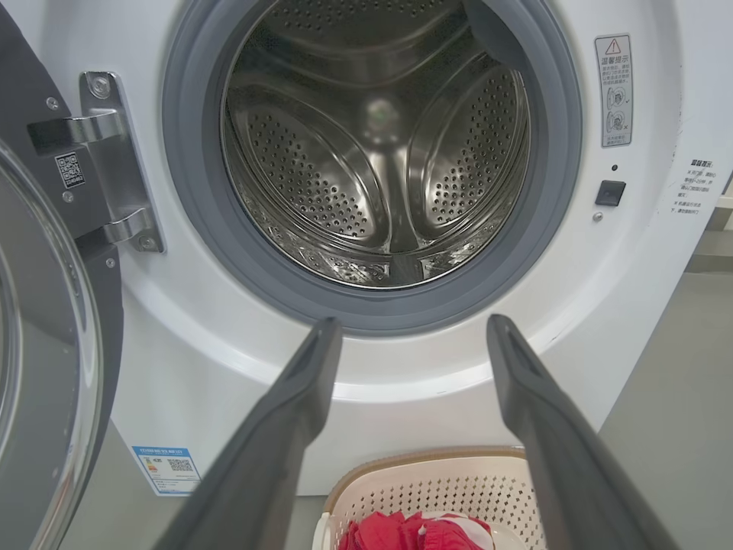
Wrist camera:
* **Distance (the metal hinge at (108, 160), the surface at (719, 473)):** 91.5 centimetres
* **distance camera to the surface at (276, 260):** 40.1 centimetres
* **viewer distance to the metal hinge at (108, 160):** 29.1 centimetres
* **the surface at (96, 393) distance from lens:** 20.7 centimetres
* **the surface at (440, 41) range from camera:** 46.8 centimetres
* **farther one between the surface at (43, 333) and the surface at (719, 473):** the surface at (719, 473)
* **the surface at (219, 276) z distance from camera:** 36.7 centimetres
